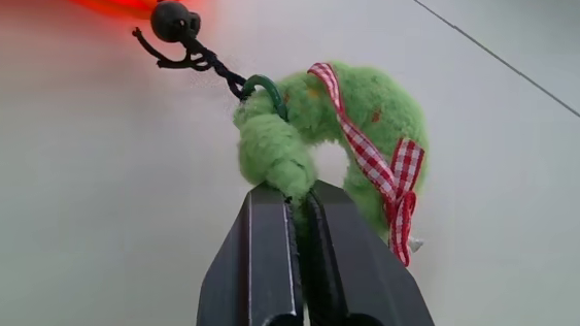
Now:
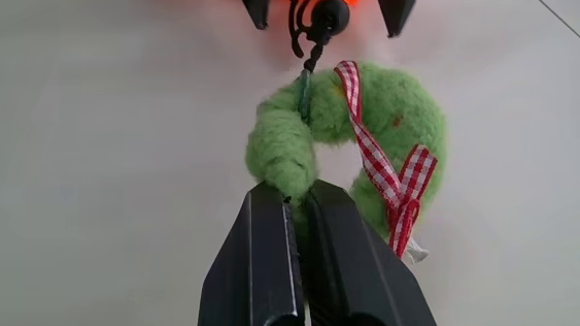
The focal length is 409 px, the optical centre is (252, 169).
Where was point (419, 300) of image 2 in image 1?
on the gripper
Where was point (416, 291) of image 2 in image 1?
on the gripper
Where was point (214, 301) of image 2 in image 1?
on the gripper
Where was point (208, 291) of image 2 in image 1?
on the gripper
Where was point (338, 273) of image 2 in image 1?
on the gripper
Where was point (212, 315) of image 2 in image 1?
on the gripper
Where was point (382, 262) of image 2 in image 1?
on the gripper
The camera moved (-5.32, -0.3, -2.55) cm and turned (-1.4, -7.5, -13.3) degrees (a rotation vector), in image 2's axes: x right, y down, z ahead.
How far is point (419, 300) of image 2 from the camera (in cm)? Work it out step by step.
Same point in image 1: it moves with the camera, so can't triangulate
Estimated depth ≈ 6.3 cm
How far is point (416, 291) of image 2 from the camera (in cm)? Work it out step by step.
Same point in image 1: it moves with the camera, so can't triangulate
Estimated depth ≈ 6.4 cm
